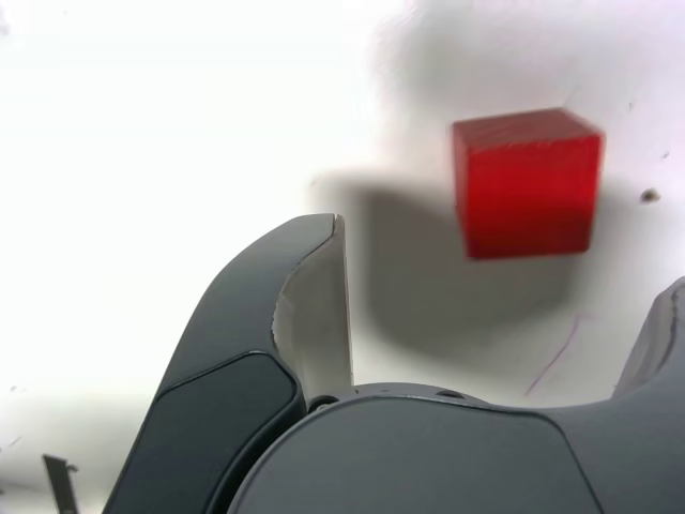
* **camera-nearest of the spot at column 486, row 281 and the matte red cube near column 529, row 191:** matte red cube near column 529, row 191
* **deeper object, the spot at column 511, row 24 vs the spot at column 92, row 381:** spot at column 92, row 381
* **lens-to-spot at column 618, row 183 distance (inches):** 7
* **estimated 3D distance, the matte red cube near column 529, row 191 to the spot at column 486, row 281 (inches):** 3
